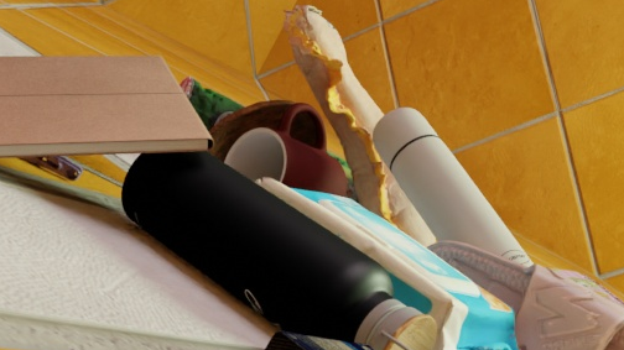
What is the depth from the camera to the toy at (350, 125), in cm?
102.4
